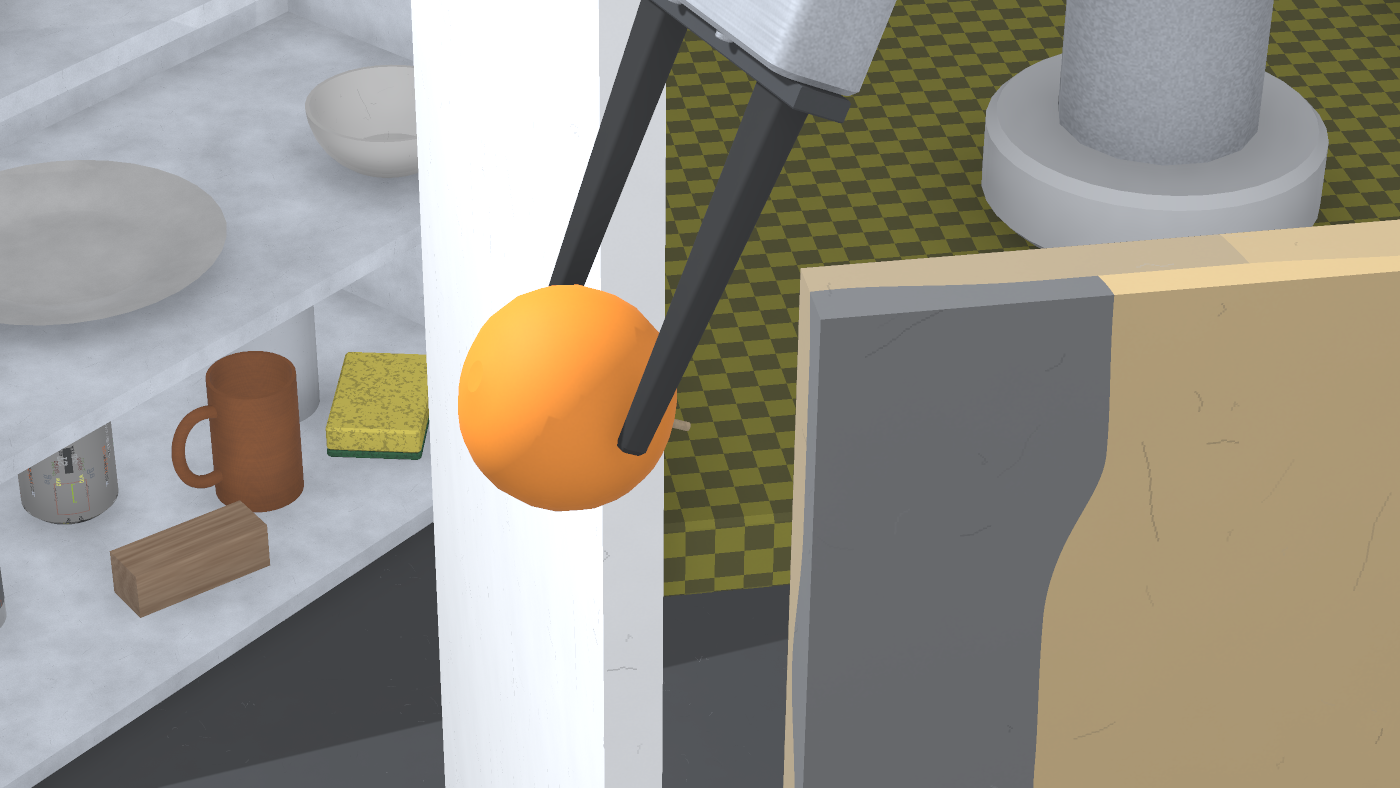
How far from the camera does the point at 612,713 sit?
105.1cm

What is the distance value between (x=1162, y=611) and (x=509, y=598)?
73.2 cm

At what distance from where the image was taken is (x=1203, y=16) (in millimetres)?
1130

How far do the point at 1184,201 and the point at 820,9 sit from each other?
414mm

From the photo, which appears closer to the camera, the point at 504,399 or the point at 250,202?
the point at 504,399

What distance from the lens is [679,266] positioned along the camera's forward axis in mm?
1165

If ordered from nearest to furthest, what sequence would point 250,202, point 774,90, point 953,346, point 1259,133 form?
1. point 953,346
2. point 774,90
3. point 1259,133
4. point 250,202

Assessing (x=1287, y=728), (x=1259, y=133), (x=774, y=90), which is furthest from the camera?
(x=1259, y=133)

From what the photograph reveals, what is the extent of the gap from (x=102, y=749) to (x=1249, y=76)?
3.925 feet

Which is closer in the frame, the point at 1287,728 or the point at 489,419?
the point at 1287,728

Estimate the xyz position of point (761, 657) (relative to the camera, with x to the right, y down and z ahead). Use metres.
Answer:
(0.044, 0.187, 2.213)

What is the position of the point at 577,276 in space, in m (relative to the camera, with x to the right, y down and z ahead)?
(-0.034, -0.032, 0.857)

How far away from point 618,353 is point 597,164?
0.216ft

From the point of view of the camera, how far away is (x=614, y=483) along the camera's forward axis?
2.691ft

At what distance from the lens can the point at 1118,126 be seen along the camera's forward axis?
115.9 centimetres

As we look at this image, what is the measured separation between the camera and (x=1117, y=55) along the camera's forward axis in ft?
3.758

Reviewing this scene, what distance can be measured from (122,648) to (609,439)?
4.726ft

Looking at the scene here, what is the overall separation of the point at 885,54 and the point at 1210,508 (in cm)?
67.6

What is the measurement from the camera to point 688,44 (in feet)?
4.325

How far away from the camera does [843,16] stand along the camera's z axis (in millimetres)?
760

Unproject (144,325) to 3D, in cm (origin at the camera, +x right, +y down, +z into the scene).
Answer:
(-37.2, -4.6, 209.1)

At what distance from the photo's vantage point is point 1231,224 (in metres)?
1.148
